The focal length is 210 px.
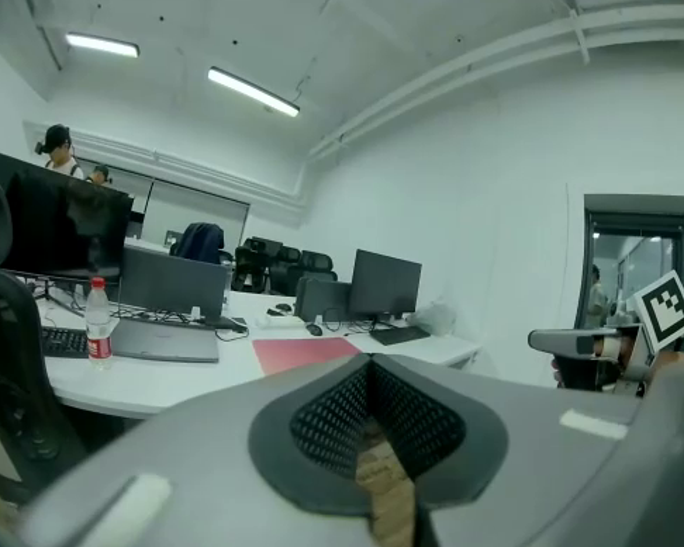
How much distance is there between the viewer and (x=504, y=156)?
3.781ft

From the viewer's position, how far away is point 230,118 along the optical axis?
2795mm

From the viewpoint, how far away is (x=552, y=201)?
2.933 ft

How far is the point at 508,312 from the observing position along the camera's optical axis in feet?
3.607

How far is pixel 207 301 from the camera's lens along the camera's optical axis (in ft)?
2.913

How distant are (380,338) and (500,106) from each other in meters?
2.046

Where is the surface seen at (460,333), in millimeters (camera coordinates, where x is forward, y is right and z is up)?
(1354, 831, -450)

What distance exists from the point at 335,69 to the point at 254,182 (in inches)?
78.68

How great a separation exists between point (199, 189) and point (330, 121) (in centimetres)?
250.6

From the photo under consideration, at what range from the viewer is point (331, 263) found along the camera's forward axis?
202.0 cm

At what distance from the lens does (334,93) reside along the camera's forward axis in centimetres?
239.8

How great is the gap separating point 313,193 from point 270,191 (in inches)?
34.52

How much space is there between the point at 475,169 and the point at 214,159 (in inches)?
141.02

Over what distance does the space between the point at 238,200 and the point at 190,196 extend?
853mm

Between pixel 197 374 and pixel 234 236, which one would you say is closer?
pixel 197 374

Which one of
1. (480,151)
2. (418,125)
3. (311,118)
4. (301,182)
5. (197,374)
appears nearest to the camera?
(197,374)

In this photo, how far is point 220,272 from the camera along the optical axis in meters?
0.900

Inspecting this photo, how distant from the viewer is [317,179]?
385.2cm

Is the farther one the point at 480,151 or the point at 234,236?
the point at 234,236

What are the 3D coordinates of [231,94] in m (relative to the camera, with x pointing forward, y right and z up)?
(2.461, -1.812, 2.694)

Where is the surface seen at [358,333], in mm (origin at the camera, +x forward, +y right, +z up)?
(1167, 86, -339)

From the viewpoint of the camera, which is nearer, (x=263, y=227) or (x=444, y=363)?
(x=444, y=363)

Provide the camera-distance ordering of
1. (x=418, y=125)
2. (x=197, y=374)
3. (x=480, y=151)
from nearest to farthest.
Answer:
(x=197, y=374) → (x=480, y=151) → (x=418, y=125)
